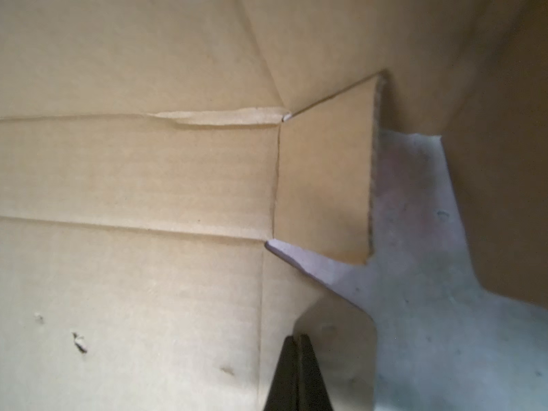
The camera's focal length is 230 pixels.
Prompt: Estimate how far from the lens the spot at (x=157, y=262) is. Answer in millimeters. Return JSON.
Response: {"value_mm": 112}

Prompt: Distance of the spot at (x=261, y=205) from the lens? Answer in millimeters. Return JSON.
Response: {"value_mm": 98}

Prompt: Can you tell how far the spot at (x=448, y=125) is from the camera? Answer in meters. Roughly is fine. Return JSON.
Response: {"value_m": 0.07}

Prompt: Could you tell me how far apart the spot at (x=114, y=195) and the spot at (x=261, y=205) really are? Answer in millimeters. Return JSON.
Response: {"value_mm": 73}

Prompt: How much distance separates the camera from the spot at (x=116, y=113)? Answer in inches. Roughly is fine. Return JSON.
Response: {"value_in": 5}

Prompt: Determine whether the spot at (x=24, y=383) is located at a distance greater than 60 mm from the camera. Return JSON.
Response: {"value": true}

